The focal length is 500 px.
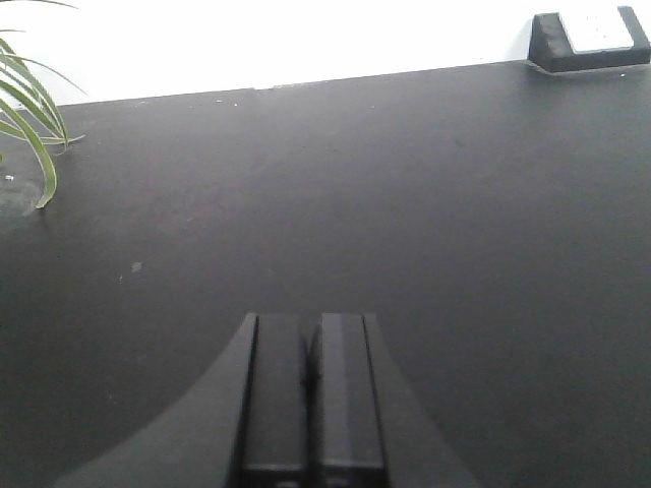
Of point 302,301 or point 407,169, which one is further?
point 407,169

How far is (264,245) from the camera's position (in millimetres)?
413

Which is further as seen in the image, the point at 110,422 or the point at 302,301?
the point at 302,301

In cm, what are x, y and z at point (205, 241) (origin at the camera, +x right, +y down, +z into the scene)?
(-9.2, 1.7, 42.9)

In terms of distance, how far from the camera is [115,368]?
1.006 ft

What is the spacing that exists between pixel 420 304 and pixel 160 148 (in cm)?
42.6

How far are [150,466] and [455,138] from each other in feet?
1.794

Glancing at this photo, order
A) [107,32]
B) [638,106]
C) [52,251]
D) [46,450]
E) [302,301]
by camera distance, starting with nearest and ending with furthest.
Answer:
[46,450] → [302,301] → [52,251] → [638,106] → [107,32]

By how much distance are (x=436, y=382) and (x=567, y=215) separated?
8.41 inches

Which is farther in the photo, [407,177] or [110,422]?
[407,177]

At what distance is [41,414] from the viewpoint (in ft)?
0.929

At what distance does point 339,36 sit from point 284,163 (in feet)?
1.150

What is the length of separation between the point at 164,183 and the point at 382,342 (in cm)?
47.4

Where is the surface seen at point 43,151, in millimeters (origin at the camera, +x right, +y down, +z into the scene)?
(-289, -75, 542)

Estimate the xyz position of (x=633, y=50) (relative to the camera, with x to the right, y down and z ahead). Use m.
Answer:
(0.458, -0.246, 0.725)

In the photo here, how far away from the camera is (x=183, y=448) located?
7.1 centimetres

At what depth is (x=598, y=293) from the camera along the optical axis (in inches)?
12.78

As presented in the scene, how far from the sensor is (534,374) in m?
0.275

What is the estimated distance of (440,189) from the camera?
0.465 meters

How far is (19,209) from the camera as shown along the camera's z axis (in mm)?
516

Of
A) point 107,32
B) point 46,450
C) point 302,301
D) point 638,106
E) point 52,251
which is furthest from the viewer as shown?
point 107,32

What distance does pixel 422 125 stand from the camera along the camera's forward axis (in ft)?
2.021

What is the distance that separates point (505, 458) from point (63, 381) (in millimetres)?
248
